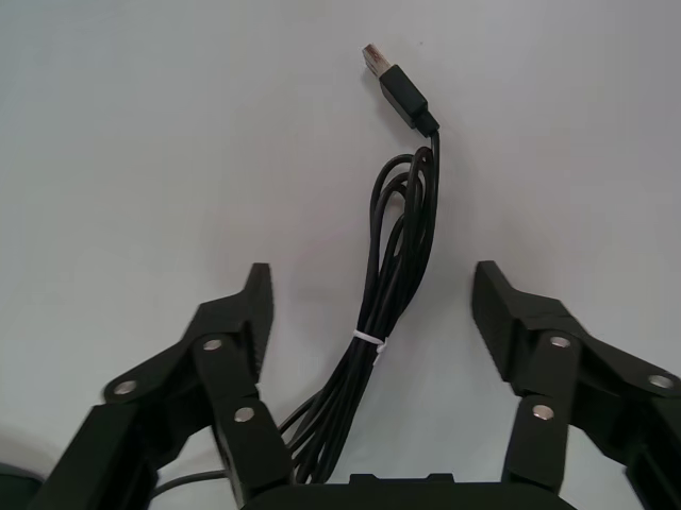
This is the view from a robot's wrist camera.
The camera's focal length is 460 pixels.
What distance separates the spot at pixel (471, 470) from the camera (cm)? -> Approximately 17.3 centimetres.
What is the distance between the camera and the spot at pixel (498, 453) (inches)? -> Approximately 6.8 inches.
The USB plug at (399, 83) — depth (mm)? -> Approximately 152 millimetres.
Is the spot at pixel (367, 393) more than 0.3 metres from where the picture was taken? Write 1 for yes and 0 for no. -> 0
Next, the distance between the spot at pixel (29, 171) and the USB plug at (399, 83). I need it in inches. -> Approximately 5.9 inches.
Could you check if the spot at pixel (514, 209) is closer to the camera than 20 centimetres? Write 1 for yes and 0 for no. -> 1
